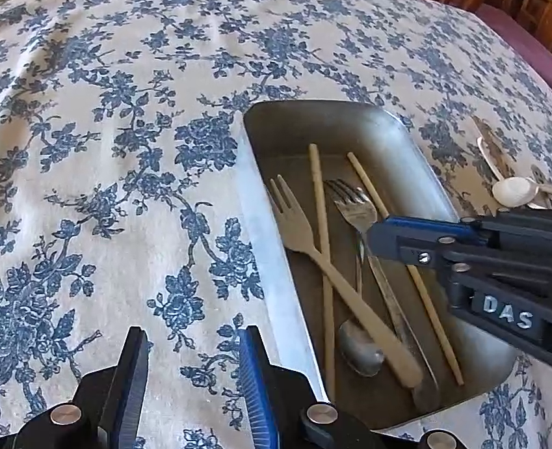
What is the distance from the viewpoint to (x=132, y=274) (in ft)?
0.74

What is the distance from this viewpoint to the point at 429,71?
0.47 meters

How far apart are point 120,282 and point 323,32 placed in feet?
1.34

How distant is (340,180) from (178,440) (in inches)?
8.31

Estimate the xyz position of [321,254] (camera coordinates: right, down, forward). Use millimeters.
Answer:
(27, 18, 238)

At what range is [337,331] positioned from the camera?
0.23 m

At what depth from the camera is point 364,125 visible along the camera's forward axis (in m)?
0.30

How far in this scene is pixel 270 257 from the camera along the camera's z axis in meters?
0.21

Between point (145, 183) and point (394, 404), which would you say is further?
point (145, 183)

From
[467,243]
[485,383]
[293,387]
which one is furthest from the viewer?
[485,383]

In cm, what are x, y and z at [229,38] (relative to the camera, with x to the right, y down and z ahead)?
(-4.5, -21.2, 41.8)

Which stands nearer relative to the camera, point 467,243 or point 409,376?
point 467,243

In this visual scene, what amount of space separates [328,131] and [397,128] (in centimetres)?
5.3

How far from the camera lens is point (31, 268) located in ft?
0.69

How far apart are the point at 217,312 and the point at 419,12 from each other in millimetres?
674

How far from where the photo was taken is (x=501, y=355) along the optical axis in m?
0.19

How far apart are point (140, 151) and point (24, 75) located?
0.17 meters

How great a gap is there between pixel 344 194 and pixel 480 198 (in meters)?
0.15

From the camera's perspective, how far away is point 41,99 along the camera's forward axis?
30.7 centimetres

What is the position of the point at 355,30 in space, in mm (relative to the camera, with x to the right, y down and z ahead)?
(120, -263, 500)

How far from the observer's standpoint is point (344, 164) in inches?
12.42

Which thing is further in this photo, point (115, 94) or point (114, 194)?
point (115, 94)

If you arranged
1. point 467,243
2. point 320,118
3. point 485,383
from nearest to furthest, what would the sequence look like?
point 467,243 < point 485,383 < point 320,118
